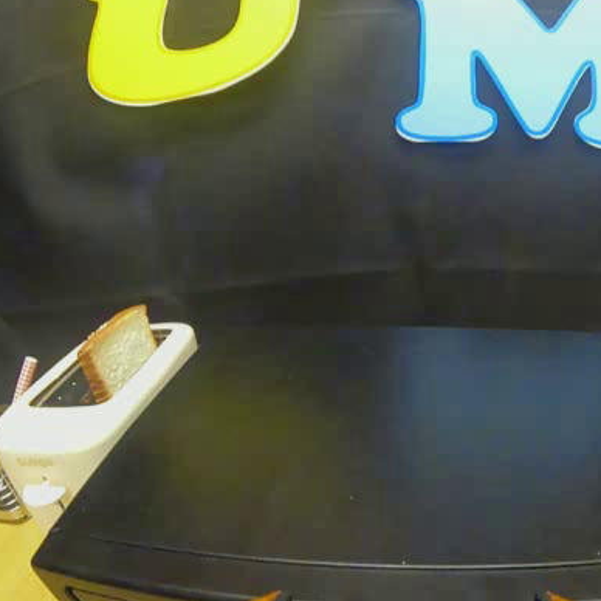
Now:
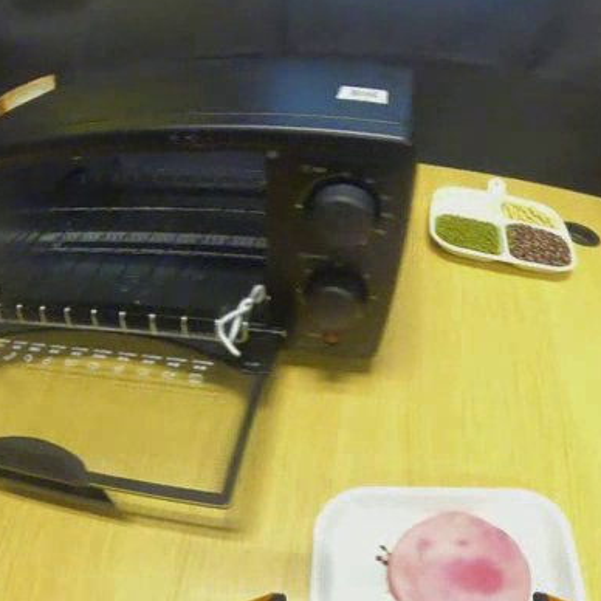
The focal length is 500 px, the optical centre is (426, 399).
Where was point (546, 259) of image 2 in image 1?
out of view
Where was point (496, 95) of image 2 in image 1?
out of view
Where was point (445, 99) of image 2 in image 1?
out of view
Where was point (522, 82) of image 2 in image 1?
out of view
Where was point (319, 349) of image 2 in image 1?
out of view
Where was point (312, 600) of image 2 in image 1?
out of view
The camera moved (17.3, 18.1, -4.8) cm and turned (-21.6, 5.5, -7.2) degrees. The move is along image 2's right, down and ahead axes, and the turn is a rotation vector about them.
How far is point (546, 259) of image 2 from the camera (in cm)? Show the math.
In image 1: out of view, so can't triangulate
Depth by eye ≈ 49.3 cm
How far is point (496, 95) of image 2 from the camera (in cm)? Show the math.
In image 1: out of view, so can't triangulate
Depth by eye ≈ 57.9 cm
